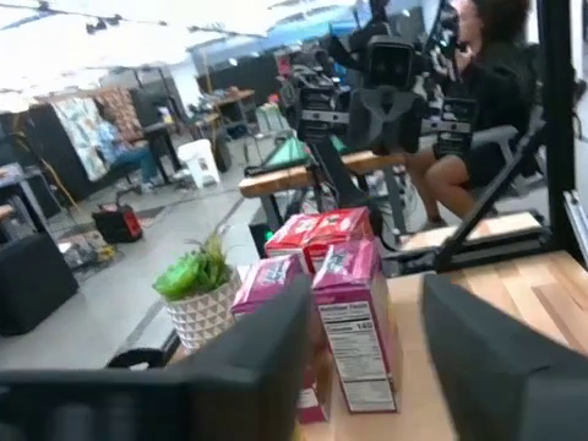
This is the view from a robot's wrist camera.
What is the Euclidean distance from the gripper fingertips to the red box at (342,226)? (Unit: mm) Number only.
266
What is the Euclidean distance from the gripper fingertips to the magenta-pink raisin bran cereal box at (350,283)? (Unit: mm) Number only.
170
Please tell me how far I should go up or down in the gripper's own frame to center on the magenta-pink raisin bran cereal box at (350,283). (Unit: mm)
down: 79
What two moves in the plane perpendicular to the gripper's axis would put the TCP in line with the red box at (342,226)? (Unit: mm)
left: 5, then down: 74
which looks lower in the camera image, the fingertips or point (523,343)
point (523,343)
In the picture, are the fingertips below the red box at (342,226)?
yes
